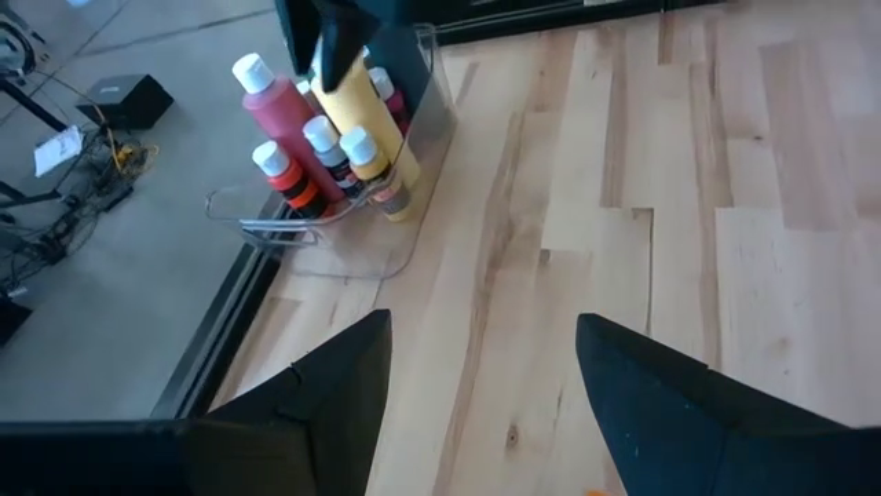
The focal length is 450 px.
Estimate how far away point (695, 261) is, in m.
0.33
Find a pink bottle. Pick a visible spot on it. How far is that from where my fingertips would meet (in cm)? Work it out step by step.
Where the fingertips would meet: at (485, 330), depth ~ 11.0 cm
Pink bottle: at (280, 109), depth ~ 40.2 cm
Ahead = object depth - fingertip depth = 40.2 - 11.0 = 29.2 cm
Right of the fingertips ~ -15.9 cm
Down from the fingertips ~ -14.8 cm
Distance = sqrt(ahead**2 + right**2 + down**2) = sqrt(29.2**2 + (-15.9)**2 + (-14.8)**2) = 36.4 cm
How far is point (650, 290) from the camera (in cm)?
32.9
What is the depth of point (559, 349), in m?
0.33
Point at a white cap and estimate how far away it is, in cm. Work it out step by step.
Location: (252, 70)
Edge pixels: (240, 58), (265, 89)
Apparent span = sqrt((265 - 240)**2 + (89 - 58)**2) = 40 px
True span ~ 3.3 cm
Distance from the camera = focal length * true span / apparent span = 450 * 3.3 / 40 = 37.1 cm
